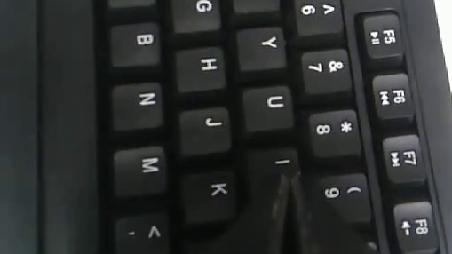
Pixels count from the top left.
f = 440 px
the keyboard located at 204,63 up/down from approach axis (gripper frame): 0.039 m up.
the keyboard located at 204,63 ahead of fingertips along the approach axis: 0.029 m.
the keyboard located at 204,63 left or right of hand: Left.
